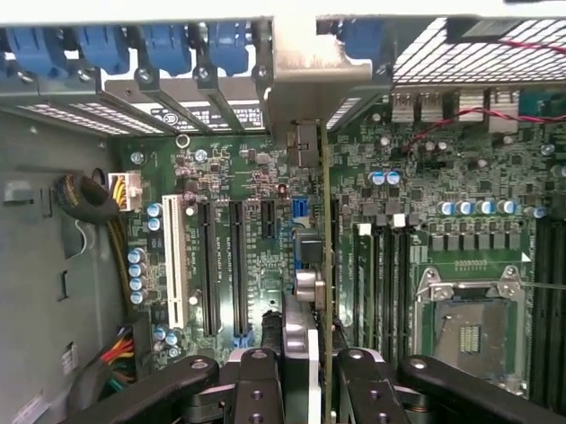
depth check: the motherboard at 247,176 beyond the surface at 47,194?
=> yes
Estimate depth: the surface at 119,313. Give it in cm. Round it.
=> 23cm
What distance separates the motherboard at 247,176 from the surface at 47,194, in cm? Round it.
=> 11cm
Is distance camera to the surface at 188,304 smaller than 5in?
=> no
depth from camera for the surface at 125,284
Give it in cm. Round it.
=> 23cm
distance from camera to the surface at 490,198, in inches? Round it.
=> 9in
